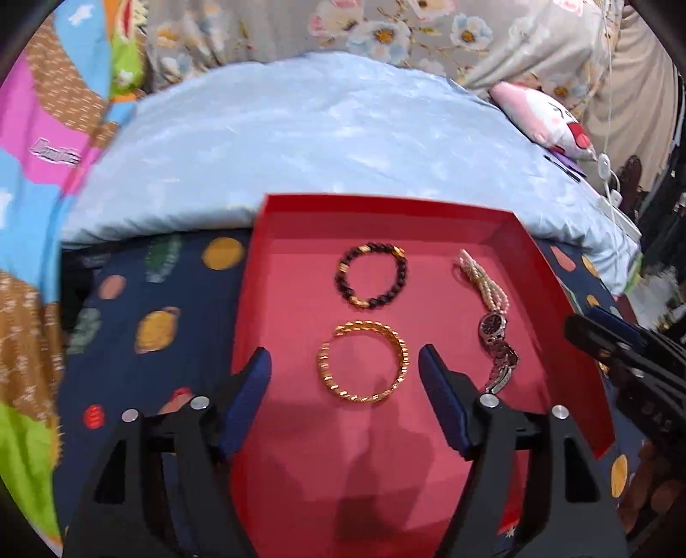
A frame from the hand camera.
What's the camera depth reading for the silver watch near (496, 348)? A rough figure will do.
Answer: 7 inches
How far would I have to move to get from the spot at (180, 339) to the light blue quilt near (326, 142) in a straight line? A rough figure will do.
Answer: 11 inches
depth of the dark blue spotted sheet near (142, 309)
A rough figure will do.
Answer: 7 inches
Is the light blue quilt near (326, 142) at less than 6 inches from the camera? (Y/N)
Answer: N
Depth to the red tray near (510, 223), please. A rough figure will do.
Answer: 9 inches
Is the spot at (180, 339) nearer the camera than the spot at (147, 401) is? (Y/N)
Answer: N
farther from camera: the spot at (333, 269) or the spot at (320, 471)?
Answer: the spot at (333, 269)
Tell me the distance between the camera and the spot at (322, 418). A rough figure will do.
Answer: 6 inches
